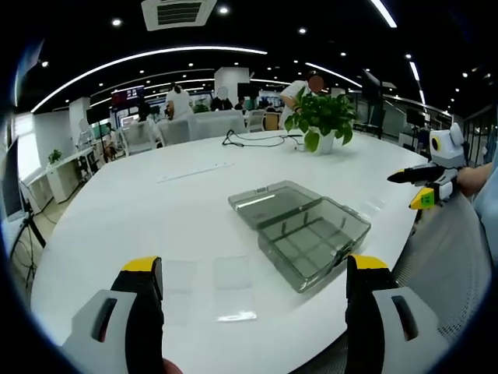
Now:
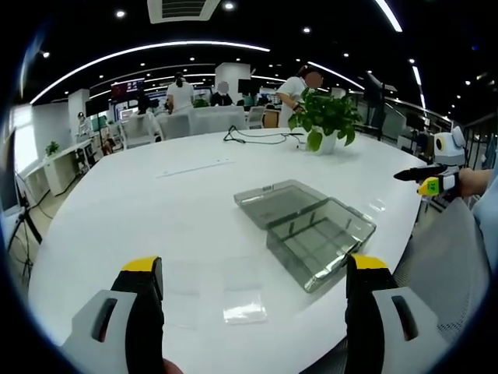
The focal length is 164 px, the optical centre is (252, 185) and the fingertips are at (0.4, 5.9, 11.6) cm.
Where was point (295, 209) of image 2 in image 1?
[287, 210]
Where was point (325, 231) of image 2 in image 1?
[319, 230]
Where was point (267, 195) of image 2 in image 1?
[261, 196]
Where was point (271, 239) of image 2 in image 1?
[263, 240]
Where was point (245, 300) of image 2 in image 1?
[238, 299]
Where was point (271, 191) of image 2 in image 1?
[266, 192]
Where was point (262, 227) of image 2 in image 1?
[253, 228]
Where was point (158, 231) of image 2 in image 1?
[156, 233]
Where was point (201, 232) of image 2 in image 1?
[196, 234]
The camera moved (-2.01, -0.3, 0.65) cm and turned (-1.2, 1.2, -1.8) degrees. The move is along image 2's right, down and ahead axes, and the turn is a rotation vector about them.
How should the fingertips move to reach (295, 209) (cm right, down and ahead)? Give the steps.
Same point in image 1: (287, 210)
Lens distortion: small
Without the rotation = (287, 210) rotated by (1.2, -1.2, 1.8) degrees = (283, 207)
Disparity in x = 283 - 295 = -12 px
Pixels from centre = 283 - 252 = 31 px
Depth = (focal length * move right - pixels from centre * move ahead) / disparity = (164 * (-2.01) - 31 * 0.65) / (-12) = (-329.64 - 20.15) / (-12) = -349.79 / (-12) = 29.1 cm
Right of the camera ~ 7.8 cm
Down from the camera ~ 4.4 cm
From the fingertips = (right, down, depth) - fingertips = (7.8, 4.4, 29.1) - (0.4, 5.9, 11.6) = (7.4, -1.5, 17.5) cm
Would the fingertips close on that exact spot? no
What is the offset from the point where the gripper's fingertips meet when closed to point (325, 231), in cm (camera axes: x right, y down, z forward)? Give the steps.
Same point in image 1: (319, 230)
Lens distortion: too large to triangulate
Depth ~ 28.2 cm
Right of the camera ~ 13.8 cm
Down from the camera ~ 8.6 cm
From the fingertips = (right, down, depth) - fingertips = (13.8, 8.6, 28.2) - (0.4, 5.9, 11.6) = (13.4, 2.7, 16.6) cm
Would the fingertips close on that exact spot? no
